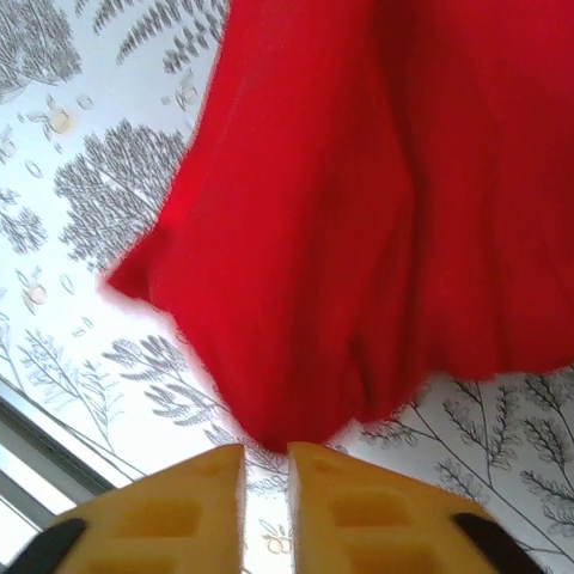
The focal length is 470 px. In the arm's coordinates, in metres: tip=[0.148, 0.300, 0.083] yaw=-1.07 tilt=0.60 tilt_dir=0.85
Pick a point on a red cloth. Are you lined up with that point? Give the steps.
Red cloth: pixel (403, 203)
Going straight down, the gripper lands at: (303, 421)
Offset right in the image ≈ 0.033 m
Offset up in the image ≈ 0.066 m
Image right, in the arm's axes = (cos(yaw), sin(yaw)) = (cos(-1.07), sin(-1.07)) = (0.480, -0.877)
Image up, in the arm's axes = (-sin(yaw), cos(yaw)) = (0.877, 0.480)
Move = offset right * image right + offset up * image up = 0.033 * (0.480, -0.877) + 0.066 * (0.877, 0.480) = (0.074, 0.003) m
New position = tip + move = (0.148, 0.300) + (0.074, 0.003) = (0.222, 0.303) m
Distance to move = sqrt(0.074^2 + 0.003^2) = 0.074 m
Lined up (within 0.02 m)? 0.074 >= 0.02, so no
